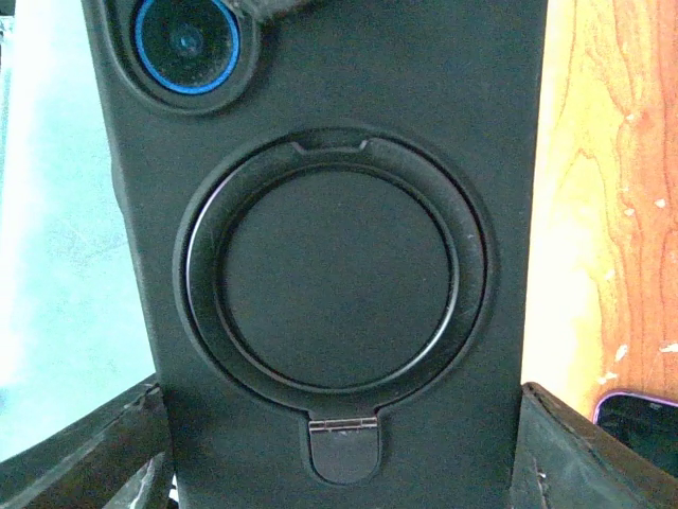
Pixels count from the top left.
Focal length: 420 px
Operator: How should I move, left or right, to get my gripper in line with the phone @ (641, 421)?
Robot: The answer is right.
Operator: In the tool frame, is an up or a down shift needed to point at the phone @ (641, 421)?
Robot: The gripper should go down.
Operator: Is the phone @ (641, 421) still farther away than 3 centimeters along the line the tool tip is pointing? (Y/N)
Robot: Y
